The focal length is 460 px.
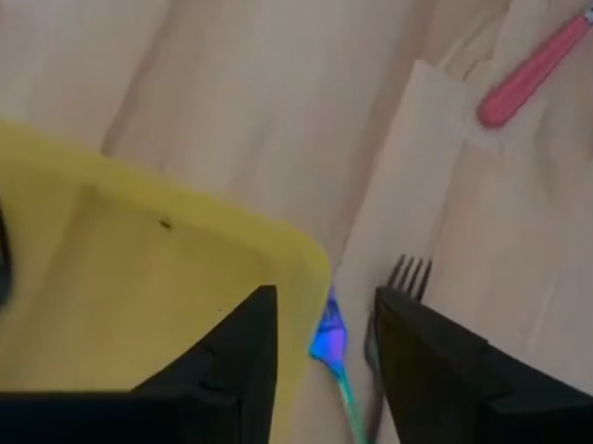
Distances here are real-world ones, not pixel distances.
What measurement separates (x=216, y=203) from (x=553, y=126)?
0.223 metres

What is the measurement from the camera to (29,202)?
0.222 meters

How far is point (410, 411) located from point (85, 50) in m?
0.231

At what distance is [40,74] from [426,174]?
0.703 feet

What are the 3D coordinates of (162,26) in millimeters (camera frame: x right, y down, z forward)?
(-71, -103, 243)

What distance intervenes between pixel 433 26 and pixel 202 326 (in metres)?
0.223

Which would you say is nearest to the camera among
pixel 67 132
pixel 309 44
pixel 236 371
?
pixel 236 371

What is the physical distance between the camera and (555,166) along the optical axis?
0.982ft

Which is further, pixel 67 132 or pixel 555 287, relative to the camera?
pixel 555 287

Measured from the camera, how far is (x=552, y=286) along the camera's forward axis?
0.967 feet

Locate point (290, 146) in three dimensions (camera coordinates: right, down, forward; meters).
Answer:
(-0.003, -0.042, 0.257)

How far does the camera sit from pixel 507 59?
29.5 centimetres

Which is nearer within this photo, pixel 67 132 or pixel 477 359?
pixel 477 359

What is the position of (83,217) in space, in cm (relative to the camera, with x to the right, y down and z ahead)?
(-10.6, -0.2, 22.8)

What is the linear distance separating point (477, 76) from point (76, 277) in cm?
25.8

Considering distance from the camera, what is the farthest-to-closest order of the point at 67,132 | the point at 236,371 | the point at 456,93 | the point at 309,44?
1. the point at 456,93
2. the point at 309,44
3. the point at 67,132
4. the point at 236,371

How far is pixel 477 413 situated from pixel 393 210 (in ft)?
0.704

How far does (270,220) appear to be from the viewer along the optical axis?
25.1 centimetres

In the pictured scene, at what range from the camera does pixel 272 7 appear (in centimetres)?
25.8

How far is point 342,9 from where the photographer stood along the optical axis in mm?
269

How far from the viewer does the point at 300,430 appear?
25.0 cm

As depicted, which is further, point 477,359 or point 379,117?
point 379,117

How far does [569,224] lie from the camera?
0.300 m
